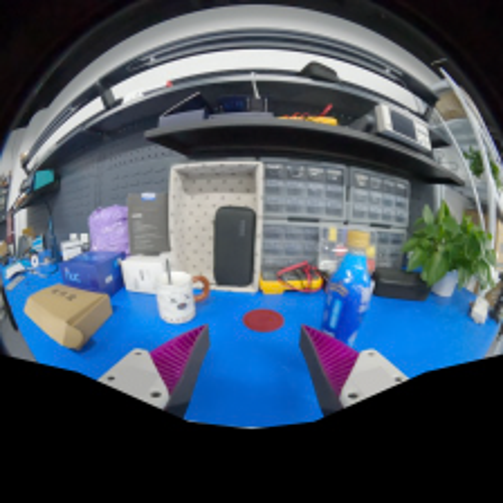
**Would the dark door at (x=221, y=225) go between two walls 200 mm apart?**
Yes

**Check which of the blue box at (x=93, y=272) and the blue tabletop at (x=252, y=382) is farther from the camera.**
The blue box

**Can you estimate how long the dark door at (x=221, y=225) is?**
208 mm

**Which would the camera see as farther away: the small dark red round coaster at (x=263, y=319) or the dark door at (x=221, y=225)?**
The dark door

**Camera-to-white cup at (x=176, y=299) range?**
355 mm

